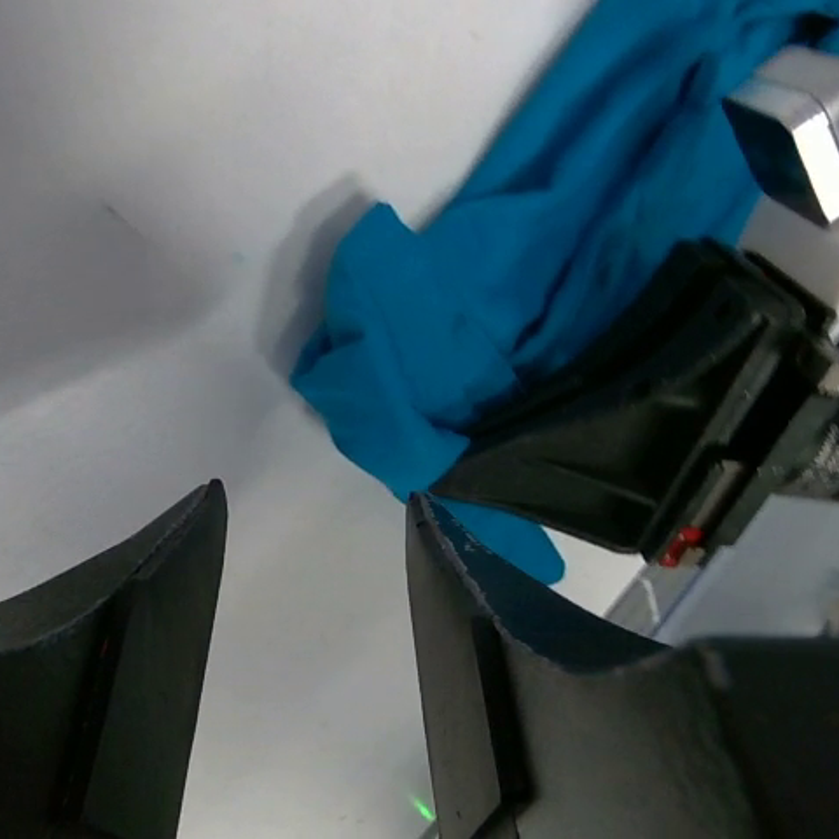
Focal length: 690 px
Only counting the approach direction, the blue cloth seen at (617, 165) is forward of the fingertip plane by 16 cm.
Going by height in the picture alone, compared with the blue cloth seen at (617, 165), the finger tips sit lower.
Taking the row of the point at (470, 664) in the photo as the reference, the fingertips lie above it.
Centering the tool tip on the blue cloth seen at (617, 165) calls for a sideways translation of 11 cm to the right.
